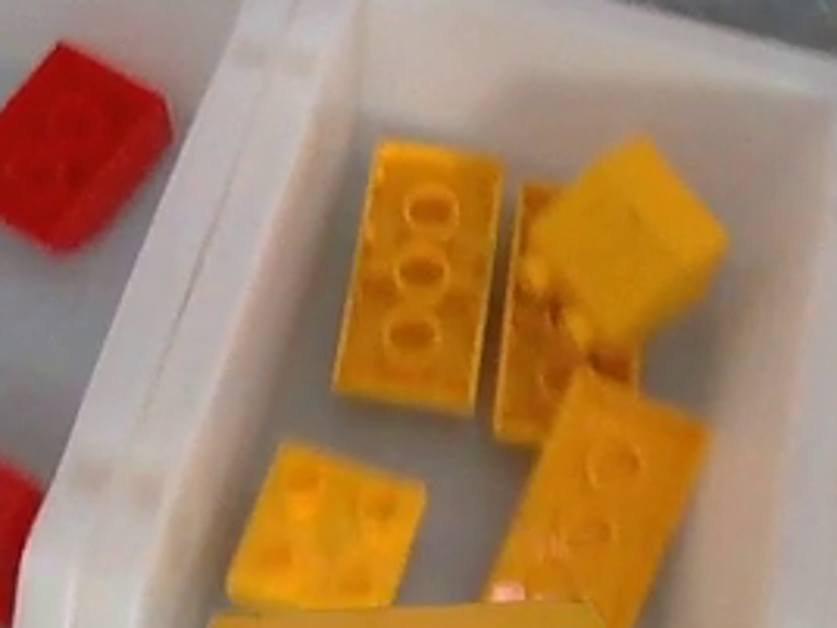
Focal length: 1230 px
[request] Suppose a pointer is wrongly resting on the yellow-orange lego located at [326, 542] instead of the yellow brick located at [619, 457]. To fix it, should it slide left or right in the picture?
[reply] Right
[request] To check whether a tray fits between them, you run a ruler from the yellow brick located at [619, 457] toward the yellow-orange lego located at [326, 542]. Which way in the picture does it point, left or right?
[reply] Left
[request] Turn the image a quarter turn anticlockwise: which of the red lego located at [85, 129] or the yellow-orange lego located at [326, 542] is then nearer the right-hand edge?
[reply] The yellow-orange lego
